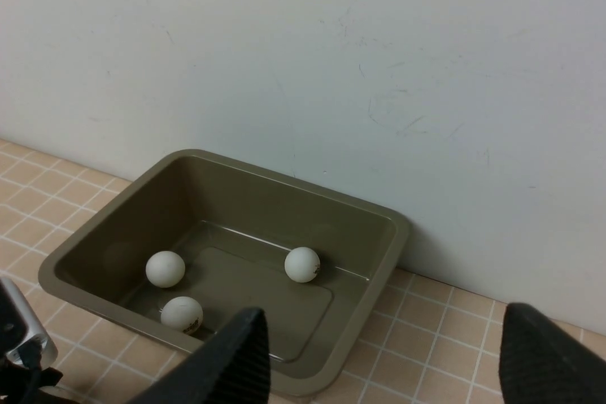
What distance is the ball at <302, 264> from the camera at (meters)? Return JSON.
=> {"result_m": 0.57}
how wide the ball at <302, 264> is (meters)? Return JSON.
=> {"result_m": 0.04}
